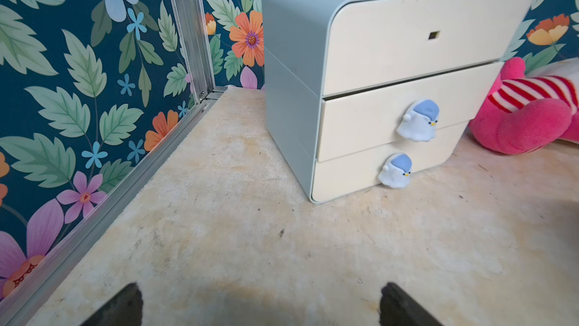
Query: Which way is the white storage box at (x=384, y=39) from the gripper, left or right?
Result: right
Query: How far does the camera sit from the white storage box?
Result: about 16.1 cm
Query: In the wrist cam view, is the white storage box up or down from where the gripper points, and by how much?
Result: up by 7.9 cm
